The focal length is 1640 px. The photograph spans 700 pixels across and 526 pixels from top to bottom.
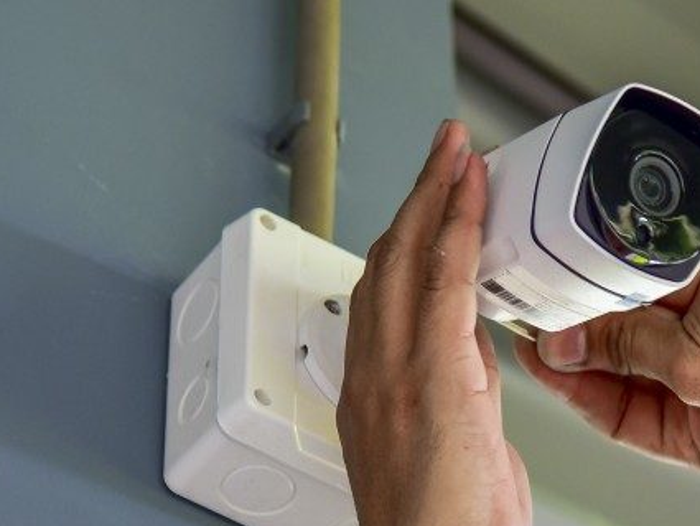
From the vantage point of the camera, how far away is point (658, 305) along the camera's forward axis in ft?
3.47

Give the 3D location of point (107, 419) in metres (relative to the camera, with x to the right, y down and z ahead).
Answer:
(-0.14, 0.09, 0.93)

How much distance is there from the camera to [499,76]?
2.09 meters

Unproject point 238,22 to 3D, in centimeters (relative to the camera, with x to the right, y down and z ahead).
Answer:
(-8, -18, 121)

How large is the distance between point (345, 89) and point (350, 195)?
0.11 meters

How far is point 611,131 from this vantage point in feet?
2.77

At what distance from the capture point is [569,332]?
1.04 metres

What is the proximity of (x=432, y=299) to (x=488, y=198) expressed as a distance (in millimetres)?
74

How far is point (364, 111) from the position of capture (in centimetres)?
124

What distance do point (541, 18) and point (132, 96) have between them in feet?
3.32

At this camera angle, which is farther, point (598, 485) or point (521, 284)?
point (598, 485)

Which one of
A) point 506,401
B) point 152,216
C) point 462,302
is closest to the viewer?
point 462,302

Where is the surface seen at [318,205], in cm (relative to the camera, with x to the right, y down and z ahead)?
(-2, -4, 107)

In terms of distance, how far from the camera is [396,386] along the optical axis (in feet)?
2.79

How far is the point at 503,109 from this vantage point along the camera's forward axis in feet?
6.95

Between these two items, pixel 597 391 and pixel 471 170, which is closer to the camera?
pixel 471 170

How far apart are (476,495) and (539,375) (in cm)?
31

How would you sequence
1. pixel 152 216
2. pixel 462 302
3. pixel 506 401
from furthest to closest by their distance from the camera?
pixel 506 401 → pixel 152 216 → pixel 462 302

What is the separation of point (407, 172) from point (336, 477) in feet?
1.17

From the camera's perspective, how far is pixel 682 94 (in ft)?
6.73

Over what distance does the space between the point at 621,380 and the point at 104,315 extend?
359 mm

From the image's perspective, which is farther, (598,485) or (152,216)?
(598,485)

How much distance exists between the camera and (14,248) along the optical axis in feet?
3.15
